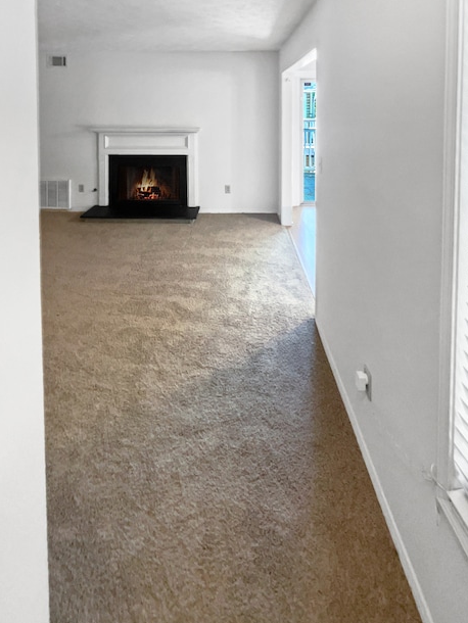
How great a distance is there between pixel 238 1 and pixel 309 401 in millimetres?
3476

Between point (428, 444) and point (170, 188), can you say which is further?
point (170, 188)

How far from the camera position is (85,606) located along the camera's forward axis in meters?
2.14

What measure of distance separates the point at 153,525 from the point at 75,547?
292 mm

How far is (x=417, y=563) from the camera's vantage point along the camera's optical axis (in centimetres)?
222

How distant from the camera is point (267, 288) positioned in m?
6.17

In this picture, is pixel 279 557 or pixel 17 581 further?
pixel 279 557

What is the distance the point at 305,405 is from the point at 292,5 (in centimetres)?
343

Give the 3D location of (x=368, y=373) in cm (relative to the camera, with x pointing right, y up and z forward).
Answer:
(57, -26, 312)

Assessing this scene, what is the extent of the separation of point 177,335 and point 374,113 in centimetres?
234

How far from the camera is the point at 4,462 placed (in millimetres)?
1496

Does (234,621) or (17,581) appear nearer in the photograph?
(17,581)

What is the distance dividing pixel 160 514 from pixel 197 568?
36cm

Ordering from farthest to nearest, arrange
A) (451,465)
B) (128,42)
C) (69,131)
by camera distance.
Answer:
1. (69,131)
2. (128,42)
3. (451,465)

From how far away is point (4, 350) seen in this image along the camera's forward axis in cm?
149

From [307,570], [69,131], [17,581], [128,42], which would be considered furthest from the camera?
[69,131]

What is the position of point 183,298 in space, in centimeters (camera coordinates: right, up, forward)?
(-40, 10, 584)

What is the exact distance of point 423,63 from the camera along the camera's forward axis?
2178 millimetres

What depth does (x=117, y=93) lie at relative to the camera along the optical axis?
1027 cm

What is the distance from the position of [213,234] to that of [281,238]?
849 millimetres

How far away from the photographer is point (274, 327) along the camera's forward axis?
509 cm

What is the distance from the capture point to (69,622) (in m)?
2.07

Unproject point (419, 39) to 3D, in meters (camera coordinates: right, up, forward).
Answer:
(0.55, 0.81, 2.23)
